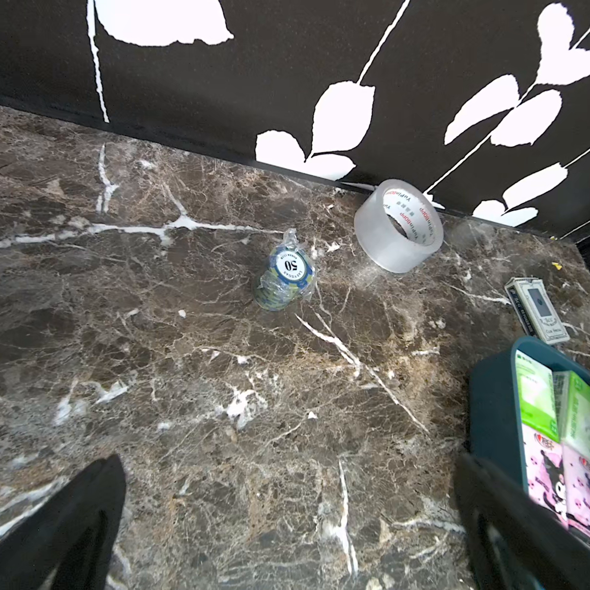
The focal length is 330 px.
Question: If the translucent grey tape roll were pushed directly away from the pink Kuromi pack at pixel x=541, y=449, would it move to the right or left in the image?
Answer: left

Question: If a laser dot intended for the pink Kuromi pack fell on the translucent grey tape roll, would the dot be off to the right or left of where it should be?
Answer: left

